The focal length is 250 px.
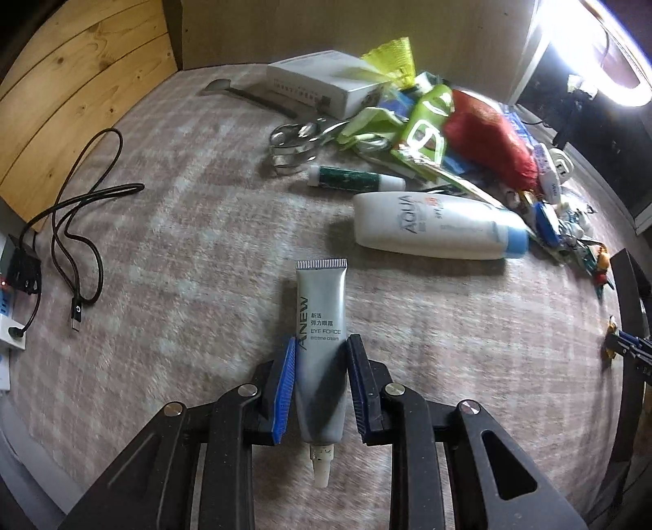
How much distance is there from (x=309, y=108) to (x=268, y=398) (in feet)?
0.803

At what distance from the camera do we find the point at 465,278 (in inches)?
5.78

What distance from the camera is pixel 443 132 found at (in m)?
0.196

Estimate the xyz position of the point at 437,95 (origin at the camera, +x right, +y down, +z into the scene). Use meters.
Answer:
(0.117, -0.185, 0.186)

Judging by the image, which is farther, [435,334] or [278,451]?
[435,334]

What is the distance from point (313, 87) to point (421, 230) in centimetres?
18.1

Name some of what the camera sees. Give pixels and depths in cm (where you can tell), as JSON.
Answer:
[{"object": "white box", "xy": [326, 79], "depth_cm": 18.5}, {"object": "black cable", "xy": [69, 233]}, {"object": "green-and-white stick", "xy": [354, 179], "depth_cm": 15.9}, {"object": "grey eye-cream tube", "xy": [322, 326], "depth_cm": 11.0}, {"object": "white lotion bottle", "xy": [432, 226], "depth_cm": 13.6}, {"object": "checked cloth", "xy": [183, 244], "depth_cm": 13.8}]

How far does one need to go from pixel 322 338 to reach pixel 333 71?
0.831ft

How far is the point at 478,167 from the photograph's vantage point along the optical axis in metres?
0.200

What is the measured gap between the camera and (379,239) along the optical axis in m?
0.139

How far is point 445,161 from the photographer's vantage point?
0.617 ft

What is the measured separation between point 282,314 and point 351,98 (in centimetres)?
19.8

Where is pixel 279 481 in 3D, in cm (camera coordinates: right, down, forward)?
(-2.1, 10.1, 9.2)

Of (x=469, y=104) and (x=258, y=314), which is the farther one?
(x=469, y=104)

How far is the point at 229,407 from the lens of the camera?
67 millimetres

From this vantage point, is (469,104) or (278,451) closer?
(278,451)

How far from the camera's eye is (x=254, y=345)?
0.388ft

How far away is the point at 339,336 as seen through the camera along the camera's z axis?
4.32 inches
